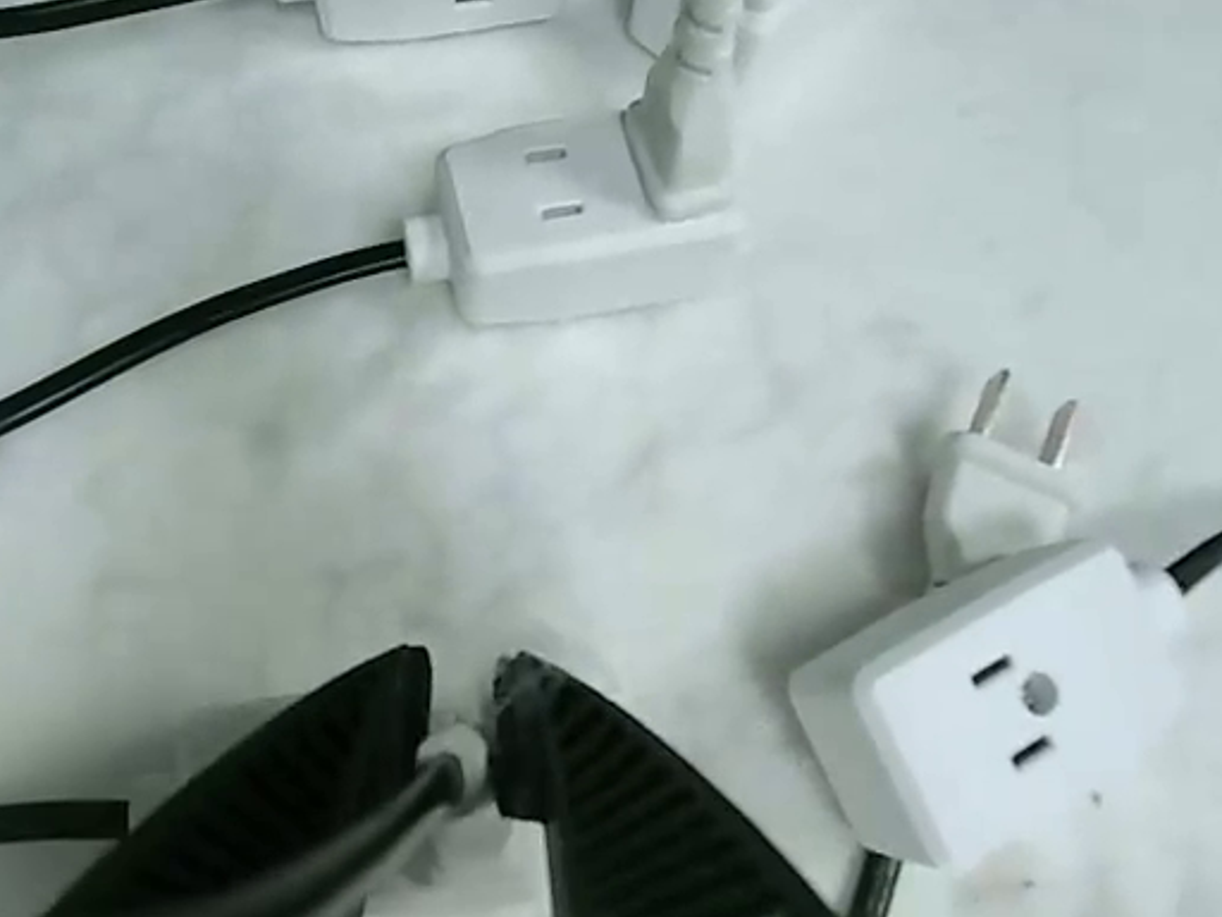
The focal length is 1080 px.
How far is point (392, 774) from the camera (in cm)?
11.4
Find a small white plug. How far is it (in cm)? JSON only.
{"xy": [452, 767], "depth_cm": 12.1}
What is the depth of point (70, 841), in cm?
15.6
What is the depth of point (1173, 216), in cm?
20.8
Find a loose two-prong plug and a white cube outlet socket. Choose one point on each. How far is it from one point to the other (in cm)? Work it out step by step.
Loose two-prong plug: pixel (996, 476), depth ≈ 17.6 cm
White cube outlet socket: pixel (994, 696), depth ≈ 14.8 cm
Gap in the image plane ≈ 3.4 cm
Depth gap = 17.6 - 14.8 = 2.8 cm
Distance = √(gap in the image plane² + depth gap²) = √(3.4² + 2.8²) = 4.4 cm
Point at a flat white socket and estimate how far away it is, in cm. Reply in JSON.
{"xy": [566, 216], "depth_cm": 17.7}
